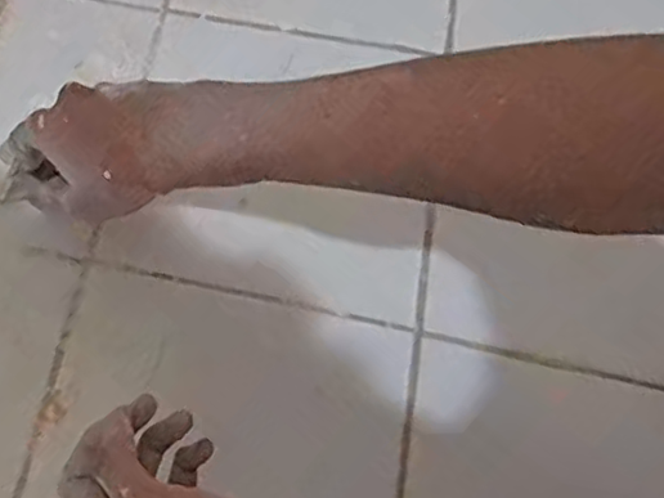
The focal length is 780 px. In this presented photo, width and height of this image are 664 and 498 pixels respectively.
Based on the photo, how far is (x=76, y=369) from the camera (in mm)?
439

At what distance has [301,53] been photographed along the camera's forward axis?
0.544 meters

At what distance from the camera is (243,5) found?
55.1cm

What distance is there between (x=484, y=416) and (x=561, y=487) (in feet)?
0.165

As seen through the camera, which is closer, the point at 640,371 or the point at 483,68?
the point at 483,68

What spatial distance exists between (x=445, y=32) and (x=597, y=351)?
236 mm

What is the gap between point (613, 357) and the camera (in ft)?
1.848

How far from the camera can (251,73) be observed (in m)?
0.538

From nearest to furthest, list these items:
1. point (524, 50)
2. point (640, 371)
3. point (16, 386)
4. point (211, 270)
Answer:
point (524, 50) → point (16, 386) → point (211, 270) → point (640, 371)

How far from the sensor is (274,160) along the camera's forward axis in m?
0.347

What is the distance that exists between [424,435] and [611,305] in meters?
0.174

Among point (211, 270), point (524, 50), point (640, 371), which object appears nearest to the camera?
point (524, 50)

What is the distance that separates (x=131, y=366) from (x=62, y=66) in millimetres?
221

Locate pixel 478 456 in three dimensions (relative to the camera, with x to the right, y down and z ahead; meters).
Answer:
(0.076, 0.113, 0.464)

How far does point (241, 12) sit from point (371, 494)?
0.330m

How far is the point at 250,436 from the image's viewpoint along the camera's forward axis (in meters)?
0.449

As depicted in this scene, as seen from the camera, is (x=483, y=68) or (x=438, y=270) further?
(x=438, y=270)

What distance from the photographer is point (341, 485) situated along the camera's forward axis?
450 mm

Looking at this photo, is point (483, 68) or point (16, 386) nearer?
point (483, 68)

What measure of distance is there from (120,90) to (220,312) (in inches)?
5.92

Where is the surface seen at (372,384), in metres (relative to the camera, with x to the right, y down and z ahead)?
(0.020, 0.077, 0.468)

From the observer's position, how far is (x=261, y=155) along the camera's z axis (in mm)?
345

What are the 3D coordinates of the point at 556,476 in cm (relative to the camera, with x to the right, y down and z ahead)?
(11.5, 12.2, 46.4)
